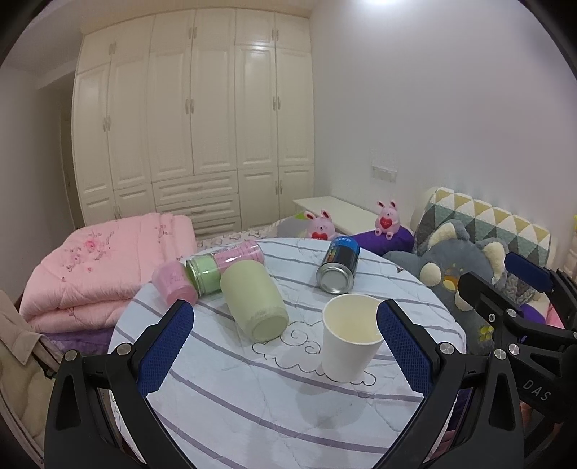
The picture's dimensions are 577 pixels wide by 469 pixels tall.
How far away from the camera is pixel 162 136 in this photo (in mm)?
1534

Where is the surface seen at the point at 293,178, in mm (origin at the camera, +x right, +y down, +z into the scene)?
(99, -594, 2154)

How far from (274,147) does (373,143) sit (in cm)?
95.2

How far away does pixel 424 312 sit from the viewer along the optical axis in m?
0.291

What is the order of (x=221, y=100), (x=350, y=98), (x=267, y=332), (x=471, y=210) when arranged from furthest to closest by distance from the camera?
(x=221, y=100) → (x=350, y=98) → (x=471, y=210) → (x=267, y=332)

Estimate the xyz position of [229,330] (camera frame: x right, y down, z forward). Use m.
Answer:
(-0.077, 0.130, 0.288)

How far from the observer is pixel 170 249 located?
0.962 metres

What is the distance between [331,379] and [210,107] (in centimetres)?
200.7

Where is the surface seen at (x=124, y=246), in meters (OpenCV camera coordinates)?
(-0.778, 0.042, 0.890)

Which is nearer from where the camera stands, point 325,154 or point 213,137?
point 213,137

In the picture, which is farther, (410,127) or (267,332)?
(410,127)

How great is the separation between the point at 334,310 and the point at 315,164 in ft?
6.895

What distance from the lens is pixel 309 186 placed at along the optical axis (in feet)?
7.397

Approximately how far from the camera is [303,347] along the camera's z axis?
26.0 cm

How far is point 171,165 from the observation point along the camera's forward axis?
5.448 feet

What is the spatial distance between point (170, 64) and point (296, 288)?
2067mm

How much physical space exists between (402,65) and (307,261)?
1.381 metres

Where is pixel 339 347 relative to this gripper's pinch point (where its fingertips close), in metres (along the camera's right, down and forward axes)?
(0.050, 0.063, 0.047)

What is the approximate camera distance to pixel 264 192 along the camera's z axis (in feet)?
6.852

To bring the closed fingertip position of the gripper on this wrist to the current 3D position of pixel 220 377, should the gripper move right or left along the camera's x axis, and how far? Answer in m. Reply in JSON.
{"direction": "left", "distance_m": 0.074}

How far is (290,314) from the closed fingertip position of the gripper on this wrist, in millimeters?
207

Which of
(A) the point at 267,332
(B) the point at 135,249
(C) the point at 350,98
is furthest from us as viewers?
(C) the point at 350,98

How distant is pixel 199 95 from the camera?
59.76 inches

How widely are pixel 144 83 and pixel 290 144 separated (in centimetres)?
151.1

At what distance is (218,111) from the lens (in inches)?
64.69

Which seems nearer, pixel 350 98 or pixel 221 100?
pixel 350 98

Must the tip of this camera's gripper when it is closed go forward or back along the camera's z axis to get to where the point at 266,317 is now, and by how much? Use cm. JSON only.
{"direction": "forward", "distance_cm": 12.0}
